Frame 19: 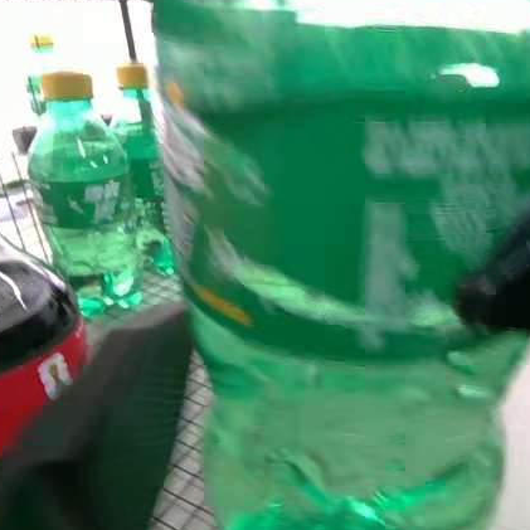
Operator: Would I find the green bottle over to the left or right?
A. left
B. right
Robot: A. left
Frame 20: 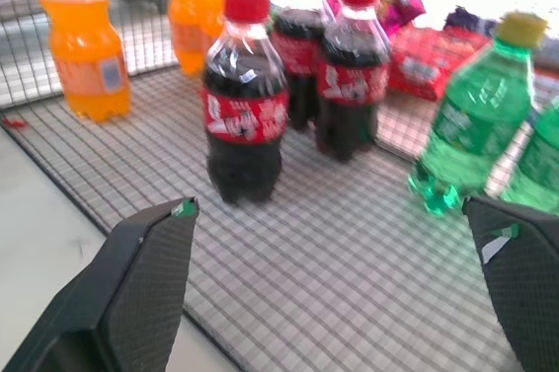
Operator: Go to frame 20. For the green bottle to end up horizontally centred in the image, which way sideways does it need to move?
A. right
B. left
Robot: B. left
